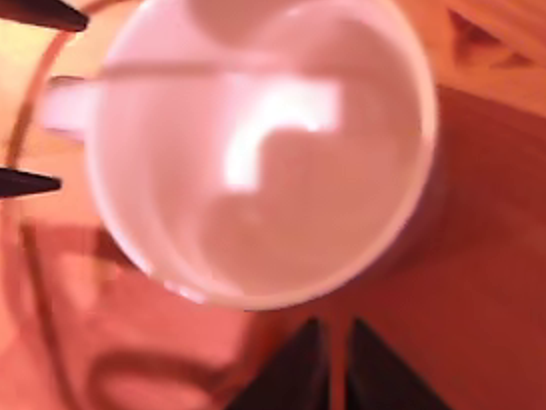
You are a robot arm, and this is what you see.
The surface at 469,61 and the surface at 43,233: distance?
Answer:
The distance is about 0.150 meters.
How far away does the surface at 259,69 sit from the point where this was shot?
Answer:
Roughly 0.259 meters from the viewpoint.
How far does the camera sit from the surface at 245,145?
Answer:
The camera is 0.274 meters from the surface at 245,145.
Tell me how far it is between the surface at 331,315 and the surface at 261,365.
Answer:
My estimate is 0.027 meters.
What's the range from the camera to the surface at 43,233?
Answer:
It's roughly 0.307 meters from the lens.
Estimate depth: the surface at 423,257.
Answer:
The surface at 423,257 sits about 0.270 meters away.
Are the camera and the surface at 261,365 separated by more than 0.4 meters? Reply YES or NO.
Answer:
NO
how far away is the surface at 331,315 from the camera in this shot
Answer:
Somewhere near 0.277 meters.
